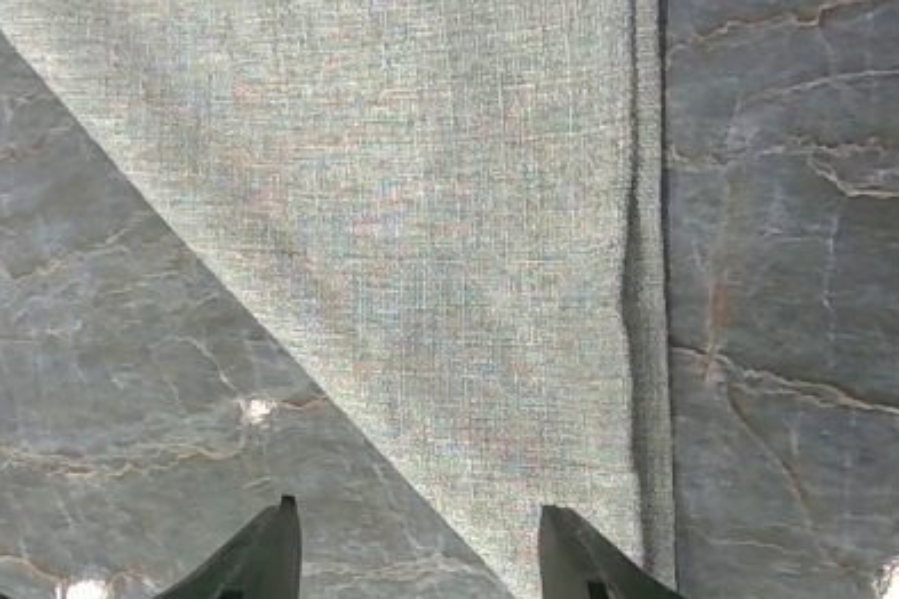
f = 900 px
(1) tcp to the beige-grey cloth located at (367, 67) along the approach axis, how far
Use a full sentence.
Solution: The axial distance from the jaws to the beige-grey cloth located at (367, 67) is 10 cm.
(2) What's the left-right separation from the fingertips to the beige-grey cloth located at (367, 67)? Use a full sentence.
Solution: Seen from the wrist camera, the beige-grey cloth located at (367, 67) is offset from the fingertips by 1 cm to the left.
